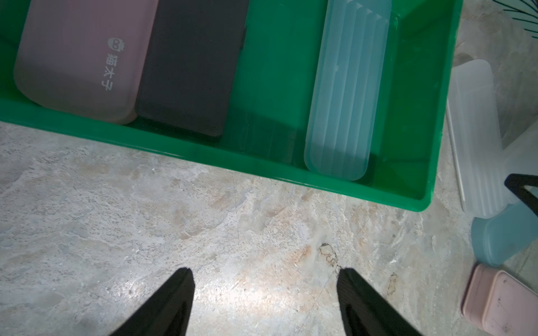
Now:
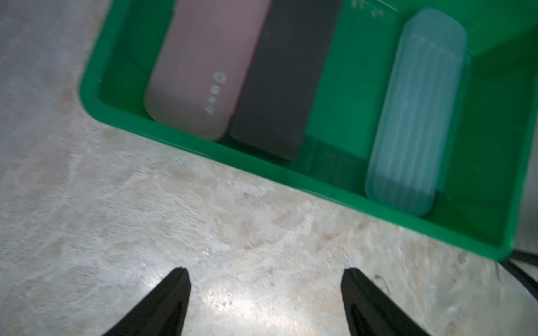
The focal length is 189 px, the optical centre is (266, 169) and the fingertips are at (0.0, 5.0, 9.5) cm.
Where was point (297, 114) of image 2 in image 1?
[217, 84]
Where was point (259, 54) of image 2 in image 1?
[163, 14]
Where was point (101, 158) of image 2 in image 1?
out of view
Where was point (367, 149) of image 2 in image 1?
[304, 118]
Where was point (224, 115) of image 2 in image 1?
[129, 92]
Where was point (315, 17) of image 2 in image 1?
out of view
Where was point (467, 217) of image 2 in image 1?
[396, 176]
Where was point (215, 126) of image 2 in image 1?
[120, 106]
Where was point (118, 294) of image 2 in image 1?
[27, 315]
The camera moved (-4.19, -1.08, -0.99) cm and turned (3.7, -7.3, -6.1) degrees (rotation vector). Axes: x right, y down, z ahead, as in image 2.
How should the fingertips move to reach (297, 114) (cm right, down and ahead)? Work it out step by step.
Match in image 1: (217, 84)
Lens distortion: small
Without the rotation = (217, 84) rotated by (-3.7, 7.3, 6.1) degrees = (251, 97)
Parallax in x = 251 - 297 = -46 px
Pixels from centre = 251 - 266 = -15 px
Depth = (focal length * move right - pixels from centre * move ahead) / parallax = (189 * (-4.19) - (-15) * (-0.99)) / (-46) = (-791.91 - 14.85) / (-46) = -806.76 / (-46) = 17.5 cm
Right of the camera ~ 2.9 cm
Down from the camera ~ -4.8 cm
From the fingertips = (right, down, depth) - fingertips = (2.9, -4.8, 17.5) - (0.0, 5.0, 9.5) = (2.9, -9.8, 8.0) cm
Between the fingers? no
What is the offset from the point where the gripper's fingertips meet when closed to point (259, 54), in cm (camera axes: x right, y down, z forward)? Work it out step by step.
Match in image 1: (163, 14)
Lens distortion: small
Without the rotation = (163, 14) rotated by (-3.7, 7.3, 6.1) degrees = (211, 33)
Parallax in x = 211 - 259 = -48 px
Pixels from centre = 211 - 266 = -55 px
Depth = (focal length * move right - pixels from centre * move ahead) / parallax = (189 * (-4.19) - (-55) * (-0.99)) / (-48) = (-791.91 - 54.45) / (-48) = -846.36 / (-48) = 17.6 cm
Right of the camera ~ -0.6 cm
Down from the camera ~ -10.1 cm
From the fingertips = (right, down, depth) - fingertips = (-0.6, -10.1, 17.6) - (0.0, 5.0, 9.5) = (-0.6, -15.1, 8.1) cm
Between the fingers? no
